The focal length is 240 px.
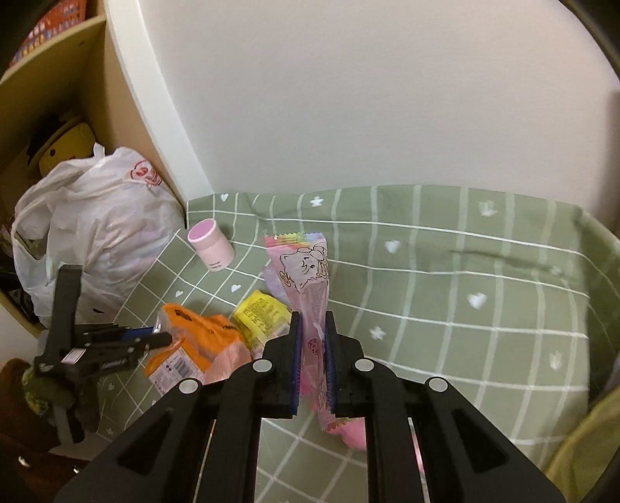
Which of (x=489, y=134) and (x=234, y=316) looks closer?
(x=489, y=134)

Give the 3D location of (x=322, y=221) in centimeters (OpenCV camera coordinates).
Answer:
(1.4, -4.5, 27.8)

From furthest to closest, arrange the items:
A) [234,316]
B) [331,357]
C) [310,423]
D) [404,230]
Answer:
[234,316] → [404,230] → [310,423] → [331,357]

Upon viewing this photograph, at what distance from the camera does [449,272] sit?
0.647 feet

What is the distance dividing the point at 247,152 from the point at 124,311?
1.008ft

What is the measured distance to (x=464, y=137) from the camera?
15.9cm

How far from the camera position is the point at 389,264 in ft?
0.780

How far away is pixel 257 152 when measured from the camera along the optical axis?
0.953 ft

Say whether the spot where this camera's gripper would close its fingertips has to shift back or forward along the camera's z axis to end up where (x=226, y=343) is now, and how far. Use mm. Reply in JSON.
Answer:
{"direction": "forward", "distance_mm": 90}

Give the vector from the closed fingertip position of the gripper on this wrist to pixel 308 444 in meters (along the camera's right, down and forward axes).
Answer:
(-0.003, 0.122, 0.033)

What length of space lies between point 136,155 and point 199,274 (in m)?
0.226

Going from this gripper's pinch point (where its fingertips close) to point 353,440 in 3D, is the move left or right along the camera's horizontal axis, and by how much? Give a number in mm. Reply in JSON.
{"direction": "right", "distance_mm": 30}

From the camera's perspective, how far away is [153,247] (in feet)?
0.996

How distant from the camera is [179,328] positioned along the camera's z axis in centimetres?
23.7

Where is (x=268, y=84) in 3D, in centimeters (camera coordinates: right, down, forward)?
(-4.5, -19.1, 20.7)

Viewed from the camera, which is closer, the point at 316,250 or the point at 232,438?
the point at 232,438

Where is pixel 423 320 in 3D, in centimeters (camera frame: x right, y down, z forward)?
(10.7, 5.6, 20.5)

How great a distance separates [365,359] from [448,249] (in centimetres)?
15.9

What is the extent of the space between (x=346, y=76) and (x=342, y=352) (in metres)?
0.221

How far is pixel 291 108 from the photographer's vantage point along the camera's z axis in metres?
0.222

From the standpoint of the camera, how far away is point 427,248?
0.676 ft

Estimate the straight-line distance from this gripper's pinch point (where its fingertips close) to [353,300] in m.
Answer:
0.131

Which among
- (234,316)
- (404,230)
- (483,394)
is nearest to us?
(483,394)

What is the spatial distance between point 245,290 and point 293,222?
10.7 cm

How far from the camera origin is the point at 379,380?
0.071 metres

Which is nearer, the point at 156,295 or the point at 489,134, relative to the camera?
the point at 489,134

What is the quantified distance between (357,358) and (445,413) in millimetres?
40
